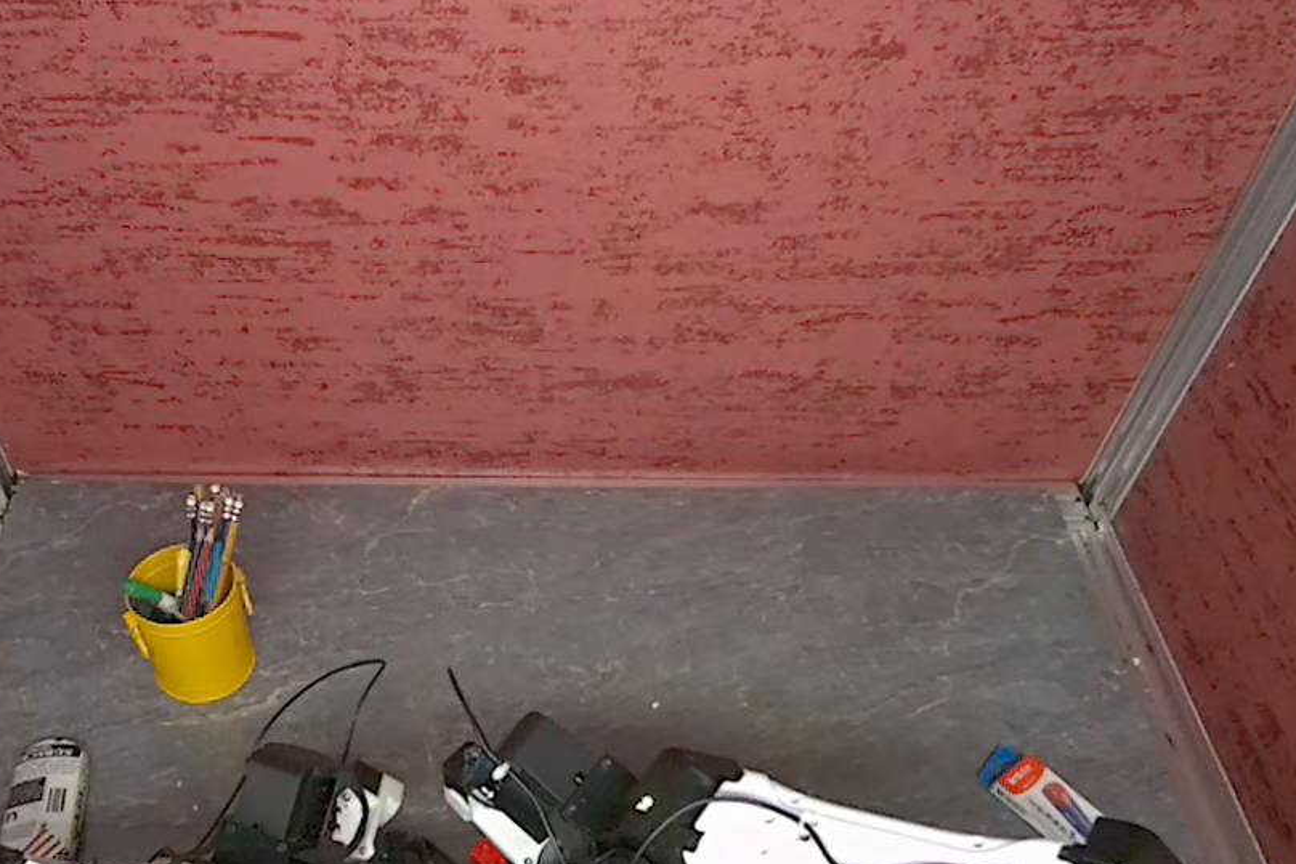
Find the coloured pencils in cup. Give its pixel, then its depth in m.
(214, 515), 0.970 m
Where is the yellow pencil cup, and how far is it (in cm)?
(196, 656), 101.0 cm
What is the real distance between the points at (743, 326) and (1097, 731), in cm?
49.3
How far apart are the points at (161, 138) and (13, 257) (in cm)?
20.0
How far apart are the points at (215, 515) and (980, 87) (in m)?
0.710
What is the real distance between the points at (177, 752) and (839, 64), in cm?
79.0
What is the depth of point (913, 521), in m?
1.211
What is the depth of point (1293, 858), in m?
0.984
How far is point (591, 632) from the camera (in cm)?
111.6
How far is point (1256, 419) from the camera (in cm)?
103.9
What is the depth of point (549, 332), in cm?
111.0
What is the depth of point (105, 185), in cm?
100.0
